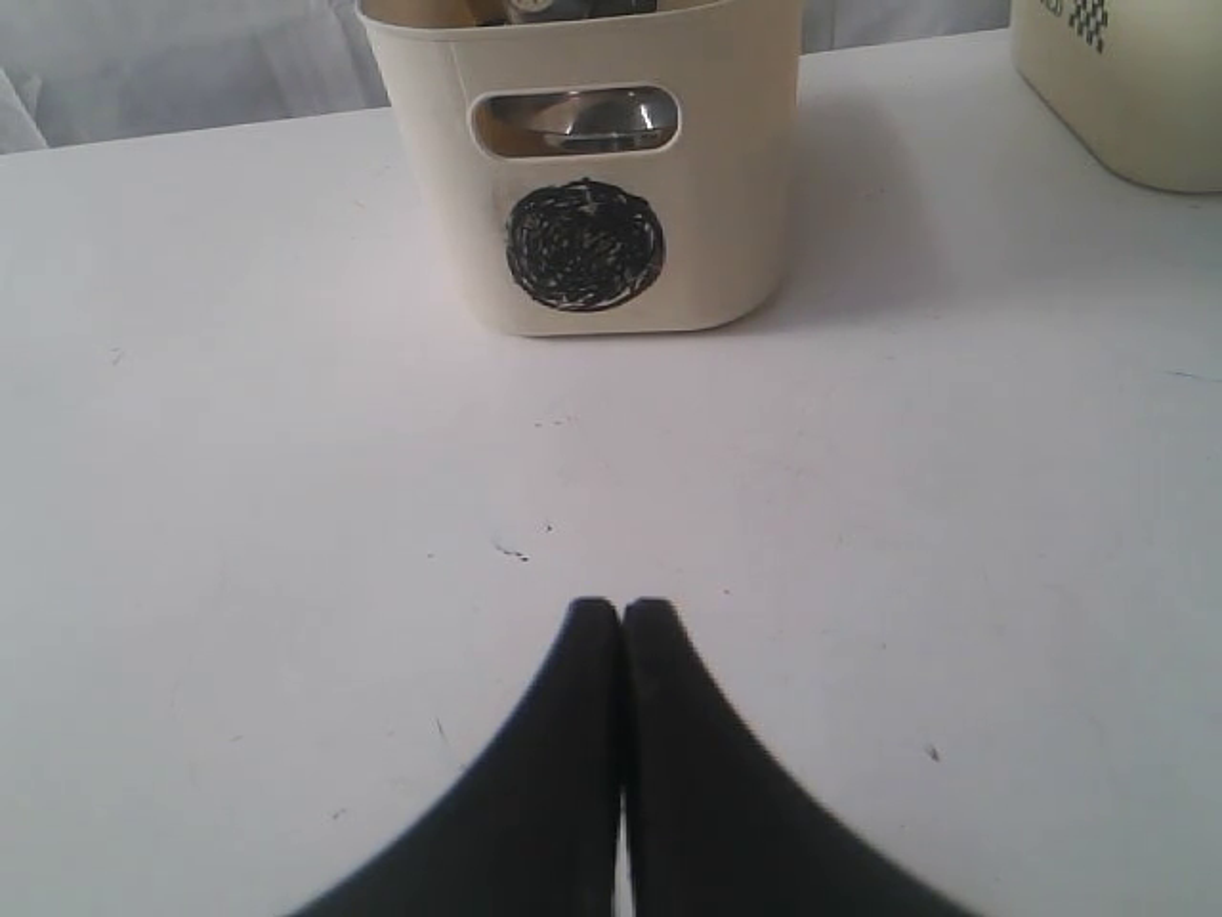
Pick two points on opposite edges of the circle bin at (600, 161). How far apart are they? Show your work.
Real size ≈ 15.4 cm
Edges: (415, 168), (789, 168)
Size in pixels = 789 − 415 = 374 px
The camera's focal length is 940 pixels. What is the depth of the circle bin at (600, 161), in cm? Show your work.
Depth = focal length × real size / size in pixels = 940 × 15.4 / 374 = 38.7 cm
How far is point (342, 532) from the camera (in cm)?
35.1
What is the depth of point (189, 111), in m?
0.760
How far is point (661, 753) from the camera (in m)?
0.081
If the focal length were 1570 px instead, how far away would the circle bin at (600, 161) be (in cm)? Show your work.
Depth = focal length × real size / size in pixels = 1570 × 15.4 / 374 = 64.6 cm
